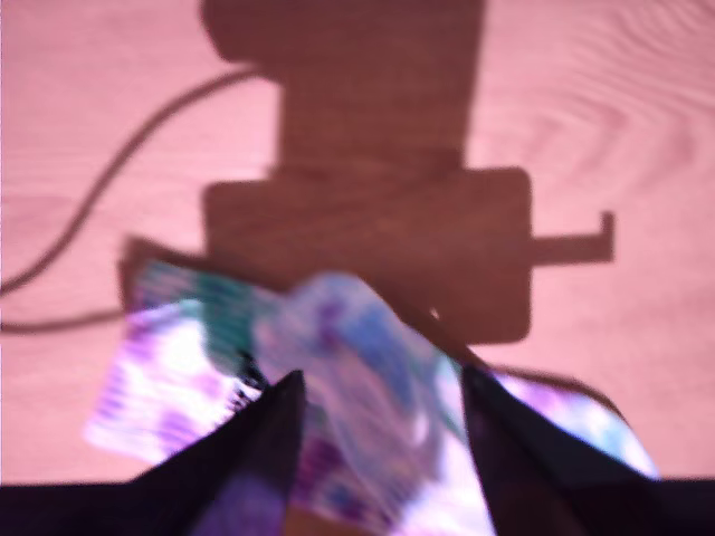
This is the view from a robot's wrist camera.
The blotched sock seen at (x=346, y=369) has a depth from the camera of 18 cm.
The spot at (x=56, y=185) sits 19 cm from the camera.
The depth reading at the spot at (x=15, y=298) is 19 cm.
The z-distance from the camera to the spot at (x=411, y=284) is 20 cm.
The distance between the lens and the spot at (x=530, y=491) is 9 cm.
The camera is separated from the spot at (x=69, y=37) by 18 cm.
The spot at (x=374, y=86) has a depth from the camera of 19 cm.
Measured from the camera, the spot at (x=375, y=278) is 20 cm away.
